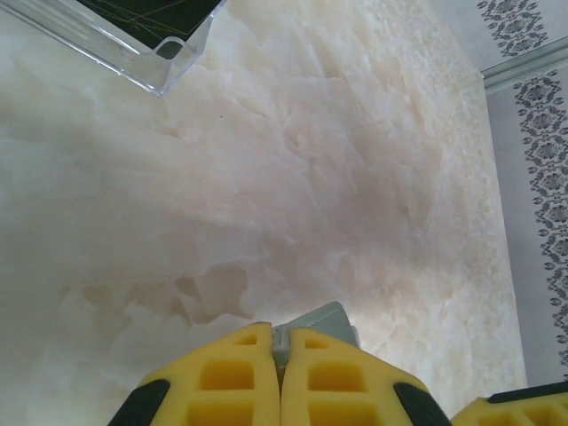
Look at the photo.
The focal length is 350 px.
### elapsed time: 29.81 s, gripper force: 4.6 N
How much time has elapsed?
The elapsed time is 29.81 s.

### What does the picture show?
Yellow gripper fingers are over a pale marbled surface with a grey-green object at their tips, a clear plastic item with a dark interior at the top left, and ornate patterned bands on the right.

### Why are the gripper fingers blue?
They're yellow, not blue.

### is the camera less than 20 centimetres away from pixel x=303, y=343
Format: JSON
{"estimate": true}

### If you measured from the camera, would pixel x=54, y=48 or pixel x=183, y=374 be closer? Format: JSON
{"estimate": "pixel x=183, y=374"}

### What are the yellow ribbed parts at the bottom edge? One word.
Gripper

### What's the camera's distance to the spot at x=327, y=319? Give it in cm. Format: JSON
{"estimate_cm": 12.3}

